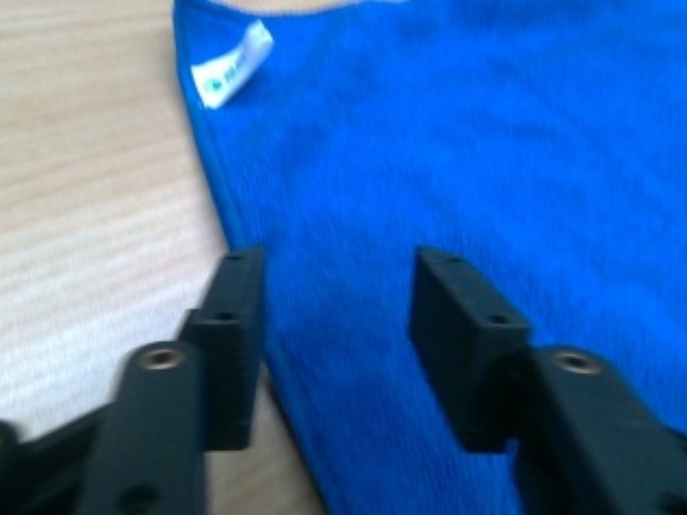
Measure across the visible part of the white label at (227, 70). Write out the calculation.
True size ≈ 3.4 cm
Edge pixels: (199, 91), (272, 39)
Apparent size = √((272 − 199)² + (91 − 39)²) = 90 px
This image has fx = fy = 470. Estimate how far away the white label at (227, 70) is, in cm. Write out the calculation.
Depth = focal length × true size ÷ apparent size = 470 × 3.4 ÷ 90 = 17.8 cm
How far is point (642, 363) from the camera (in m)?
0.13
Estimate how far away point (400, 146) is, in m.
0.17
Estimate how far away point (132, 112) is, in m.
0.17
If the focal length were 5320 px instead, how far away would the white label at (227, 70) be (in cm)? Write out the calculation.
Depth = focal length × true size ÷ apparent size = 5320 × 3.4 ÷ 90 = 201.0 cm
